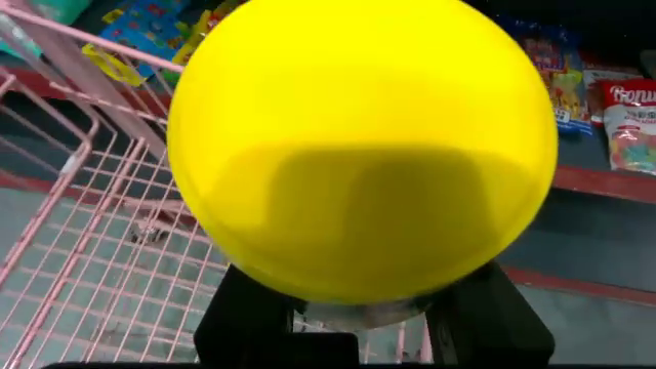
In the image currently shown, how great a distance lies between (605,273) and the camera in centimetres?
88.7

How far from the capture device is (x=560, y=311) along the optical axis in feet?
2.999

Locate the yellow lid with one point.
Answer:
[365, 144]

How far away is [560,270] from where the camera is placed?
880 mm

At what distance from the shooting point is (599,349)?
35.02 inches

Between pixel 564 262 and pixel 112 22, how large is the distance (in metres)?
1.151

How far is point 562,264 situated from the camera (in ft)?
2.906

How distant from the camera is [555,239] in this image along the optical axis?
2.984 feet

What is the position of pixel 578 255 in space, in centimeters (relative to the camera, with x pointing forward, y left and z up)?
(89.9, -67.9, -17.0)

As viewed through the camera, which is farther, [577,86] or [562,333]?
[562,333]

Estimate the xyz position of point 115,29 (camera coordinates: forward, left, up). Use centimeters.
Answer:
(52.9, 33.8, 26.1)

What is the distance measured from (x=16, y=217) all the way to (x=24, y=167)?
0.135 meters

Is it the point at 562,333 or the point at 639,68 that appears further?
the point at 562,333

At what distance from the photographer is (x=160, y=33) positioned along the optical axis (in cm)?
55.1

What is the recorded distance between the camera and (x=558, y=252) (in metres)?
0.898

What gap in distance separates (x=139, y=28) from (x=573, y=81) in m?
0.728

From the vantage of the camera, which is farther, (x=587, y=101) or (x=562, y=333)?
(x=562, y=333)

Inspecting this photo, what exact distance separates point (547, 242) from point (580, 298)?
0.194 meters
